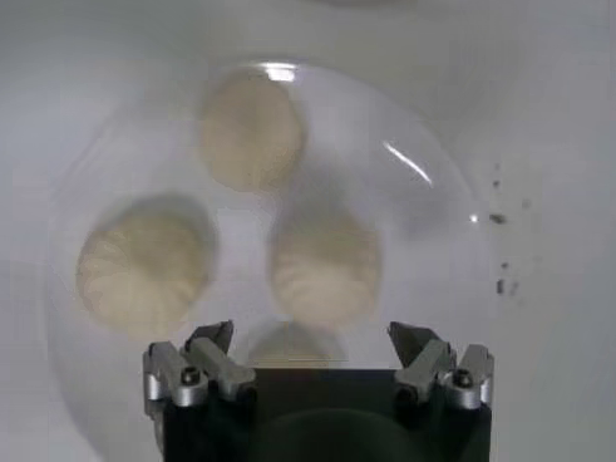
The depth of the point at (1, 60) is 294 mm.
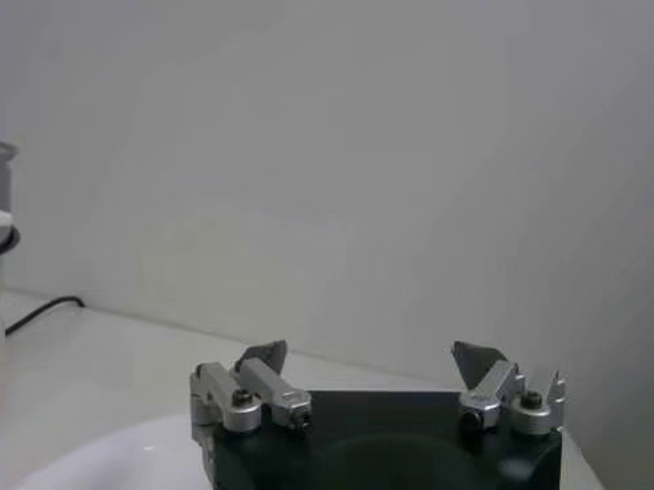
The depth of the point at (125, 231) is 584 mm.
